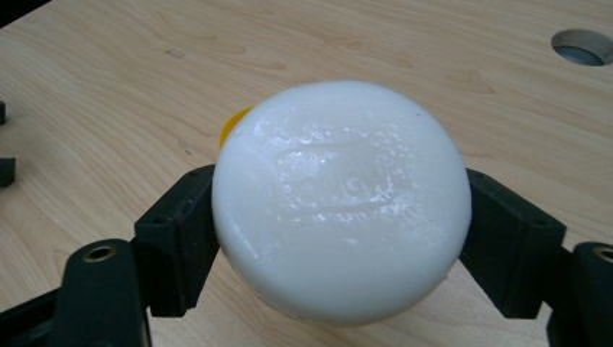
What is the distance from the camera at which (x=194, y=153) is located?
242 millimetres

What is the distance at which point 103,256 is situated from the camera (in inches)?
2.53

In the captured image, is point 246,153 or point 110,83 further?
point 110,83

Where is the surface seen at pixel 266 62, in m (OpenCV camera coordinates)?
(-0.036, -0.103, 0.292)

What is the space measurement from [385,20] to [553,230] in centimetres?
29.5

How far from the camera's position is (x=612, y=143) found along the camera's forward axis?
21.5 centimetres

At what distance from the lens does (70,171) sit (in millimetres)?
246

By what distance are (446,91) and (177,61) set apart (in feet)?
0.81

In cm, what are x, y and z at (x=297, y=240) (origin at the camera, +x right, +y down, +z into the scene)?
(-0.2, 1.5, 6.9)

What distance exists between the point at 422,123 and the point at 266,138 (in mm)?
40

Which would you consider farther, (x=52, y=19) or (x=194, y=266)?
(x=52, y=19)

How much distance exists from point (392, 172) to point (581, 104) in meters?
0.25

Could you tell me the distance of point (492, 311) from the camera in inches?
6.56

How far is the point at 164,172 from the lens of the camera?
235mm

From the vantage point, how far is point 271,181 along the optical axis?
0.07 metres

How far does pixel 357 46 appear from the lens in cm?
29.2

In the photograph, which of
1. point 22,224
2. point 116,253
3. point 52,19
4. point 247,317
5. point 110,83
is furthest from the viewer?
point 52,19

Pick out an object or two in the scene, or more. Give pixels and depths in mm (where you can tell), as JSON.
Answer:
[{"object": "round white soap-like puck", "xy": [340, 198], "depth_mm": 71}, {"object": "orange bowl", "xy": [233, 125]}]
